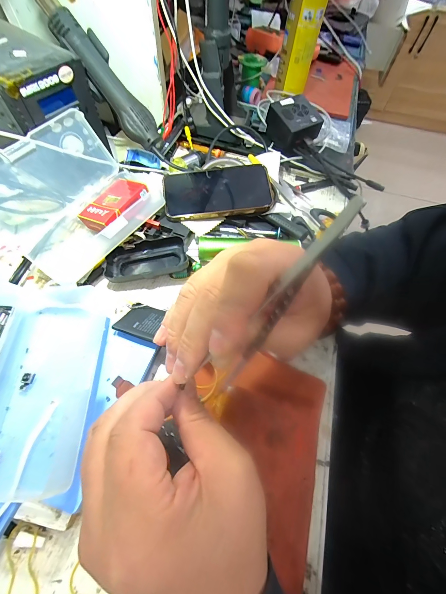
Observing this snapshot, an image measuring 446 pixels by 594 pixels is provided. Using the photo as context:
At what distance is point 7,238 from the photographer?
15.15 inches

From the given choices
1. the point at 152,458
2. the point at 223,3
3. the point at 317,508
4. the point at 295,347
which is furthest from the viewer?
the point at 223,3

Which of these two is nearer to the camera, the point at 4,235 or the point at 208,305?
the point at 208,305

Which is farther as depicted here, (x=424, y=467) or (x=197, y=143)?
(x=197, y=143)

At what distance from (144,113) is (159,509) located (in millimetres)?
479

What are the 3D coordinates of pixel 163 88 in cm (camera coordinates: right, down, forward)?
(-10.4, -36.3, 45.6)

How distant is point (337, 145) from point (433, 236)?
0.339 m

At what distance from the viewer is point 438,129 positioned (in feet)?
6.726

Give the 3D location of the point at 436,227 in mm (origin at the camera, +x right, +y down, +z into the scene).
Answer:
(240, -78, 294)

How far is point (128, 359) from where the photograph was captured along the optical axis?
11.41 inches

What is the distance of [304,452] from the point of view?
24.9 centimetres

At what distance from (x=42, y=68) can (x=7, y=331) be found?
0.308 m

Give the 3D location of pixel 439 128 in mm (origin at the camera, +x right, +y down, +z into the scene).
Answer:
(1691, -1316, 2045)

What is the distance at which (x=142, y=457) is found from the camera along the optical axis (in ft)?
0.385

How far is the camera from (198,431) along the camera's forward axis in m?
0.150

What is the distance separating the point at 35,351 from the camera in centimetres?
28.4

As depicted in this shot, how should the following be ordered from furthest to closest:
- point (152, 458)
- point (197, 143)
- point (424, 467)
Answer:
point (197, 143), point (424, 467), point (152, 458)

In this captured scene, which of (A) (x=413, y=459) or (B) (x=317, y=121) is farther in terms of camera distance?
(B) (x=317, y=121)

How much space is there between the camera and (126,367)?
0.285 m

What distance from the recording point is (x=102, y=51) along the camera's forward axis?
0.368m

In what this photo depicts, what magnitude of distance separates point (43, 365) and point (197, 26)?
0.518m

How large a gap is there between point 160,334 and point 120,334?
143 millimetres

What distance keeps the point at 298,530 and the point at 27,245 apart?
0.464 metres
